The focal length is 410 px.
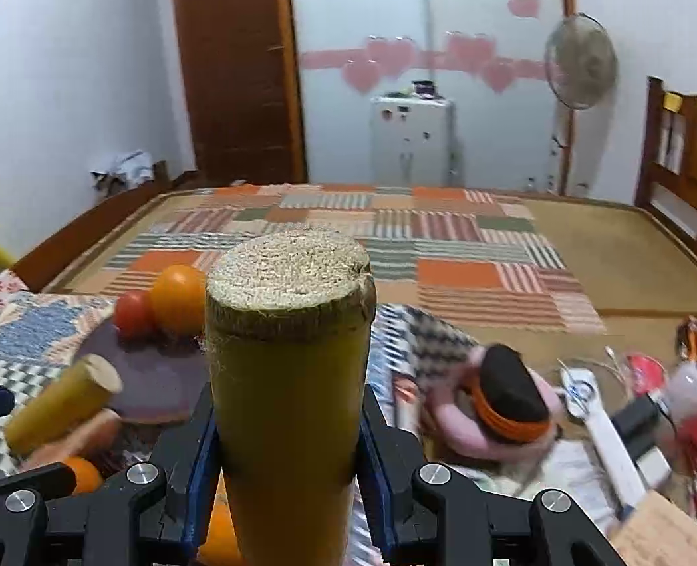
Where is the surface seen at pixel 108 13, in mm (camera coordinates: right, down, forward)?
(-1301, -1597, 1699)

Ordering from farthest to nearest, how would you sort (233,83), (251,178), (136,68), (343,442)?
(251,178), (233,83), (136,68), (343,442)

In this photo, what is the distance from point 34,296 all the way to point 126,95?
2143 mm

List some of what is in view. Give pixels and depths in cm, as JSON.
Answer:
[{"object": "upright sugarcane segment", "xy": [289, 422], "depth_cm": 7.7}]

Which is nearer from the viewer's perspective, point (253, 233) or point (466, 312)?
point (466, 312)

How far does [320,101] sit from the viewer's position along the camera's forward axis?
6.722 ft

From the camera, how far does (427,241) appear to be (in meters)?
1.00

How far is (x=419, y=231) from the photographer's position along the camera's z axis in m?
1.06

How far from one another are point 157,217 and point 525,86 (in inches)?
74.32

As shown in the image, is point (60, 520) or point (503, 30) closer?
point (60, 520)

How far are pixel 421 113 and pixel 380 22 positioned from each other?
2.048 ft

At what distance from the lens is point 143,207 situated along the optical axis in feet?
4.28

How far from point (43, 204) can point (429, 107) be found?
1763 mm

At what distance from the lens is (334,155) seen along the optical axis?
2.18m

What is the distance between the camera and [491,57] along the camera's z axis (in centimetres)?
181.9

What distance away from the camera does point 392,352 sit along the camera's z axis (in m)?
0.35

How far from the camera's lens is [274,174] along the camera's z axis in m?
2.84

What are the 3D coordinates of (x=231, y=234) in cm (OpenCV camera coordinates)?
(-31.1, -13.2, 106.7)
